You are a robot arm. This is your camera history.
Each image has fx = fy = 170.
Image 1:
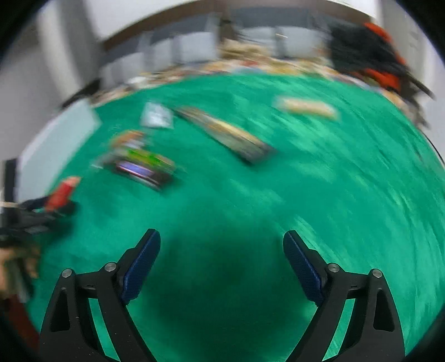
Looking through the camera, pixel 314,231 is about 12.8 cm away.
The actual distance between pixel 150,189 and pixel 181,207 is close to 5.3 cm.
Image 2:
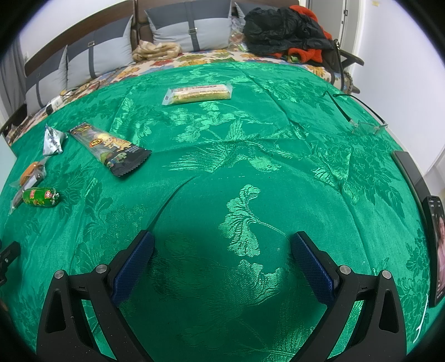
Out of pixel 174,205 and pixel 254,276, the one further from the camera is pixel 174,205.
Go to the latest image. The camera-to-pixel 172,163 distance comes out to 15.3 cm.
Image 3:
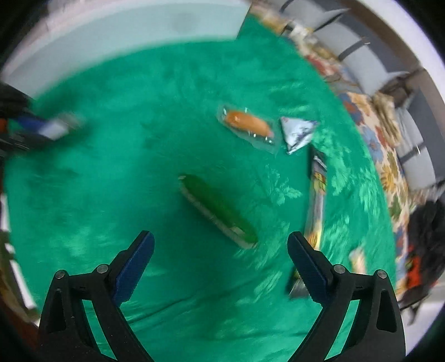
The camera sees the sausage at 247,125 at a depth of 19.5 cm.
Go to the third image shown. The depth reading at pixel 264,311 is 14.8 cm.
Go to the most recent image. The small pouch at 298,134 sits 20.5 cm from the camera.
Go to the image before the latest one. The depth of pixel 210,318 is 8.0 cm.
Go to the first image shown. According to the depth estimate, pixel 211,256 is 13.2 cm from the camera.
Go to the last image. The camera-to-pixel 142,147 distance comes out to 16.7 cm.
